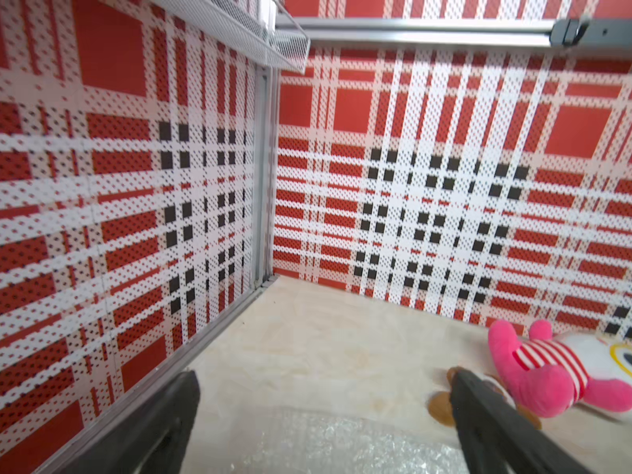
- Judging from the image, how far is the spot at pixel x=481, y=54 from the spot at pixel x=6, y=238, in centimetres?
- approximately 63.0 centimetres
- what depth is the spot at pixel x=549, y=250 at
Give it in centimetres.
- approximately 47.8 centimetres
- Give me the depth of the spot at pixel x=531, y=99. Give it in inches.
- approximately 16.7 inches
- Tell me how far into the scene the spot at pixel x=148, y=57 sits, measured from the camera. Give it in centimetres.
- approximately 30.2 centimetres
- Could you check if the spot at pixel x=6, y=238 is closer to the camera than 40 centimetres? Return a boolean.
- true
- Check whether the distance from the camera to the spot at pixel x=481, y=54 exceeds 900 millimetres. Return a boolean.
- false
